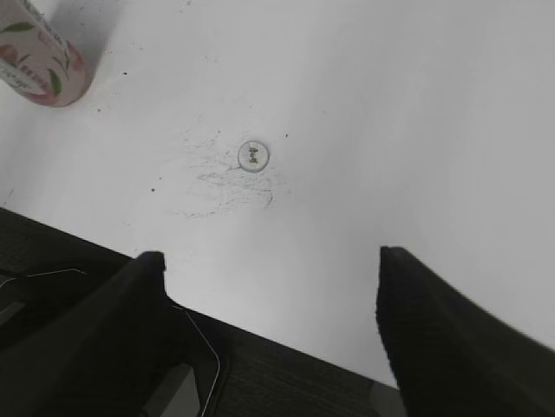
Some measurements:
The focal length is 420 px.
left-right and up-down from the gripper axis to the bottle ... Left by 18 centimetres, up by 3 centimetres.
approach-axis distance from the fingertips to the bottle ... 25 centimetres.
